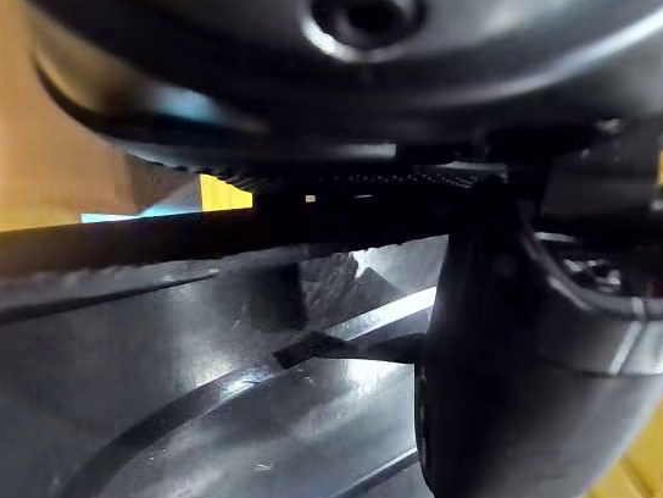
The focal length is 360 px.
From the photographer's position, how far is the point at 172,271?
68mm

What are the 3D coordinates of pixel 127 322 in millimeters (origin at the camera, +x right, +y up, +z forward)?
(-37, -14, 70)

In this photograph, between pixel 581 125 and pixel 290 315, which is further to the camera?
pixel 290 315

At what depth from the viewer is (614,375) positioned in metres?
0.047

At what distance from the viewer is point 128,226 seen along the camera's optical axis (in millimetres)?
72

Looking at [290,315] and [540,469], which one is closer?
[540,469]

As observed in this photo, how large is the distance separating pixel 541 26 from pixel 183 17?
4.0cm

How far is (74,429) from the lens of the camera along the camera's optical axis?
0.073 m

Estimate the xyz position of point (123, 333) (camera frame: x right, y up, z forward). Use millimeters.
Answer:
(-38, -16, 70)

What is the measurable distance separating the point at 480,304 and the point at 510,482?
0.037 m

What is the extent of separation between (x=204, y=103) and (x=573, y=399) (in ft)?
0.221

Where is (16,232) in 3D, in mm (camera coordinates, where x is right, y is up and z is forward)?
(-54, 3, 67)

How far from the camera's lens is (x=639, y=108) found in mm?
46

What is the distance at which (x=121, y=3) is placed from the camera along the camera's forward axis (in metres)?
0.043

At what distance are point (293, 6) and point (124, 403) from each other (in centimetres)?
7.7

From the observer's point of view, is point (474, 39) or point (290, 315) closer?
point (474, 39)

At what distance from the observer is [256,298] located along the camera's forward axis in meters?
0.079

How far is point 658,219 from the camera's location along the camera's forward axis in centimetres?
4.9

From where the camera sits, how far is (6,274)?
0.196ft

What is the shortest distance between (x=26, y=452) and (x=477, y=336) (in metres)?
0.085

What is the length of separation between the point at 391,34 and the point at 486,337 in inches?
1.84
